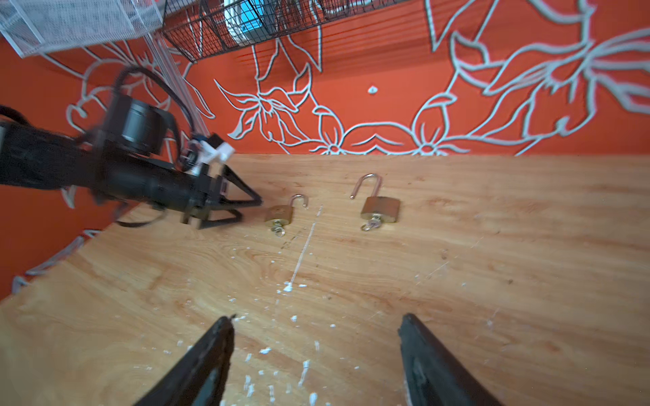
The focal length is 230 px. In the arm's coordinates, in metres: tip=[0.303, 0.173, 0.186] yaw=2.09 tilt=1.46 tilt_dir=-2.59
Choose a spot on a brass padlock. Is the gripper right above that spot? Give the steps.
Brass padlock: at (281, 213)
Where the gripper would land: below the image
Offset right in the image ≈ -0.110 m
Offset up in the image ≈ 0.307 m
Image right, in the arm's axes = (cos(yaw), sin(yaw)) = (cos(2.09), sin(2.09)) = (-0.496, 0.868)
Image up, in the arm's axes = (-sin(yaw), cos(yaw)) = (-0.868, -0.496)
Move = offset right × image right + offset up × image up = -0.110 × (-0.496, 0.868) + 0.307 × (-0.868, -0.496) = (-0.212, -0.248) m
Goal = tip + move = (0.303, 0.173) + (-0.212, -0.248) = (0.091, -0.075) m
Distance to move = √((-0.212)² + (-0.248)²) = 0.326 m
Lined up (within 0.02 m)? 0.326 ≥ 0.02, so no
